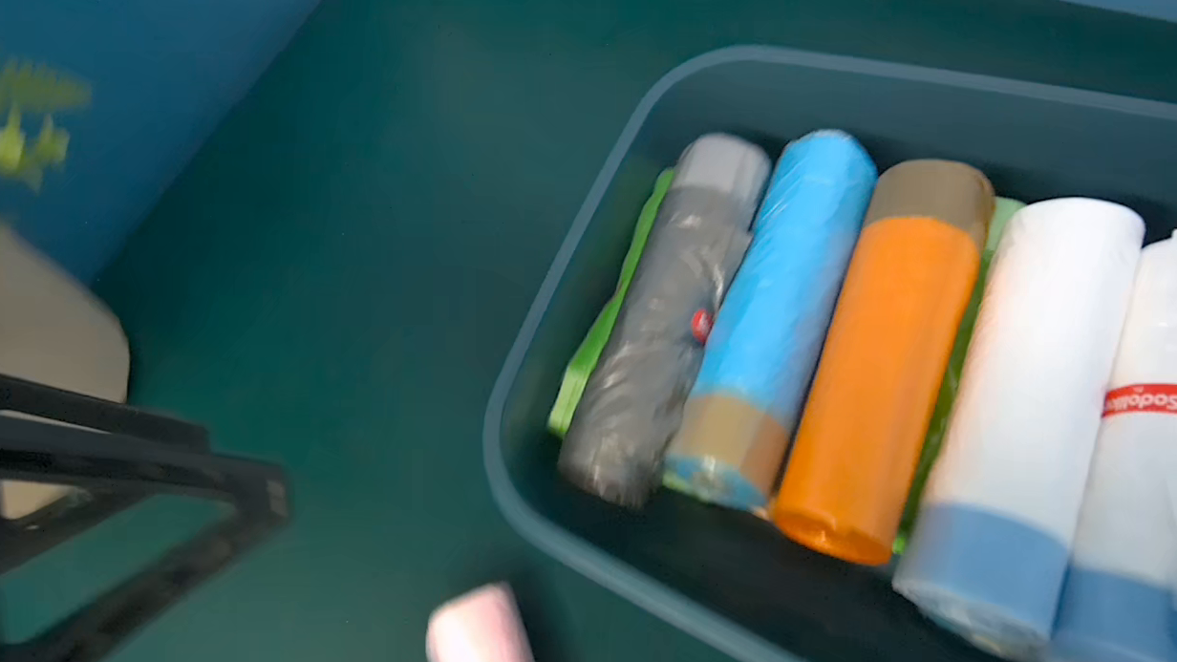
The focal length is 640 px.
If the blue roll at (723, 462) were pushed straight toward the white trash-bag roll at (1163, 550), which way would it move from the camera's view, left or right?
[A] right
[B] left
A
Which side of the grey roll at (628, 415) is the inner side, facing the white trash-bag roll at (1163, 550), in the image, right or left?
[A] left
[B] right
B
If a banner gradually covered the image from the top down, which of the grey roll at (628, 415) or the white trash-bag roll at (1163, 550) would be hidden first?
[A] the white trash-bag roll
[B] the grey roll
B
